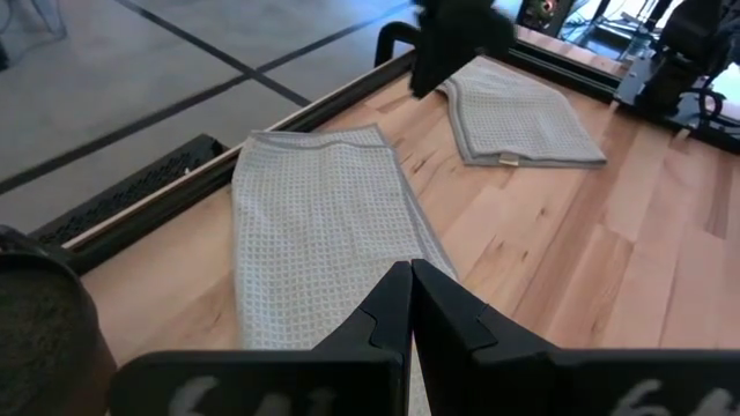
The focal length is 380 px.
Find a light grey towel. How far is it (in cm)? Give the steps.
Location: (330, 220)
Opposite edges: (236, 242), (431, 232)
Apparent span = √((431 − 236)² + (242 − 232)²) = 195 px
Physical span ≈ 20.2 cm
Distance = focal length × physical span / apparent span = 380 × 20.2 / 195 = 39.4 cm
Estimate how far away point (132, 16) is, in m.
2.523
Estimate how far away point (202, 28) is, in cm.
250.7
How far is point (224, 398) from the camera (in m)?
0.037
